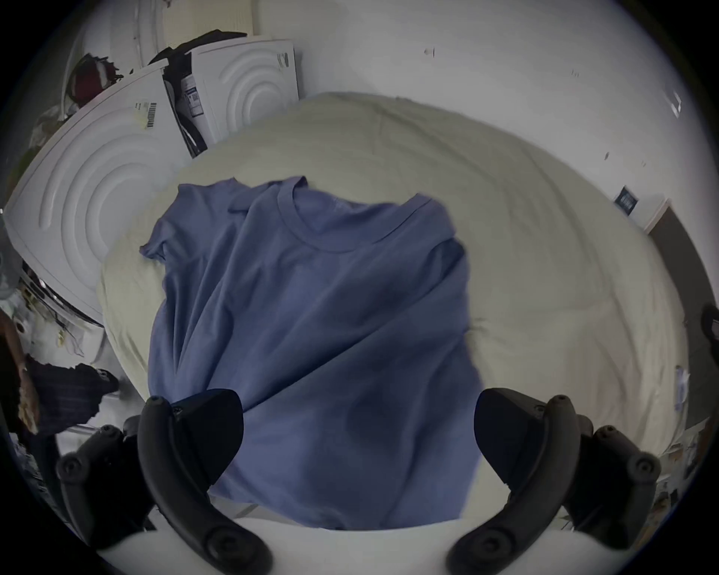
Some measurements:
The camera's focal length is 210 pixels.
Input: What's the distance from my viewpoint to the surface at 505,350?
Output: 10 centimeters
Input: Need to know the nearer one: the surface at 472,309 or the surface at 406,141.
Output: the surface at 472,309
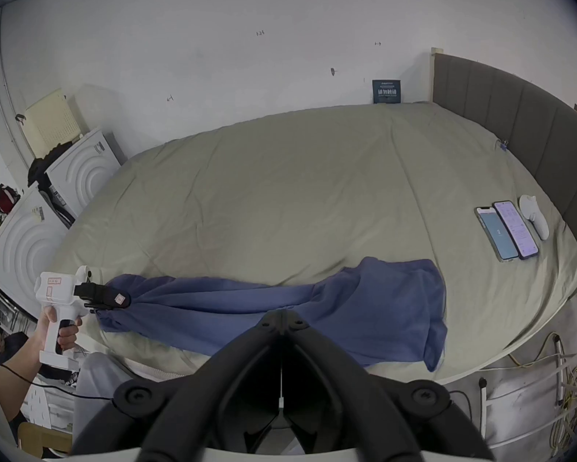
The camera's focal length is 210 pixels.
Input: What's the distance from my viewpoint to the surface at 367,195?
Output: 44 centimeters
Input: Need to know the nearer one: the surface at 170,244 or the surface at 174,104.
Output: the surface at 170,244
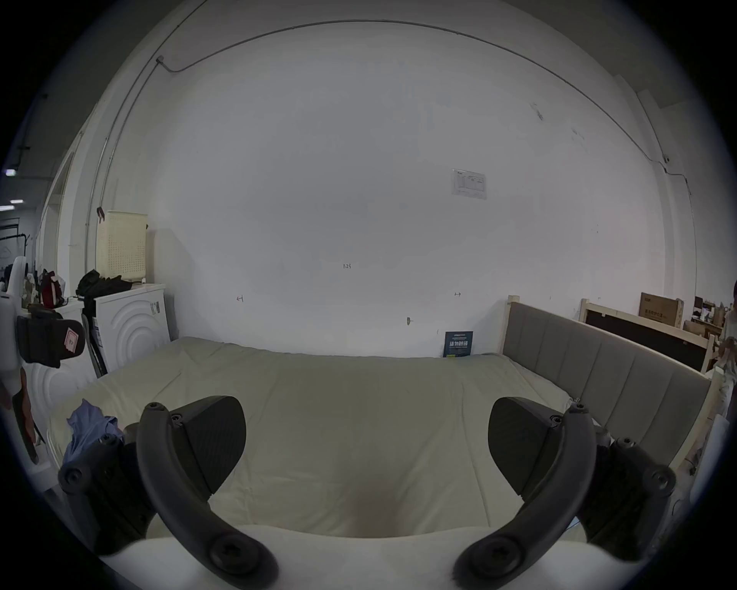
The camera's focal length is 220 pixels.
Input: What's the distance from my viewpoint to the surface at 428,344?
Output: 118 centimeters
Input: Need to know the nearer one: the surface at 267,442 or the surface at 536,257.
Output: the surface at 267,442
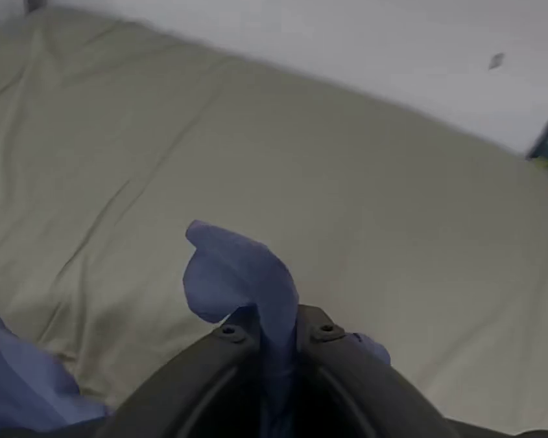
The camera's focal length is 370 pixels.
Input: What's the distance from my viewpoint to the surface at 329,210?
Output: 57 centimeters
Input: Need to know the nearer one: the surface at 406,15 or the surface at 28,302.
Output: the surface at 28,302
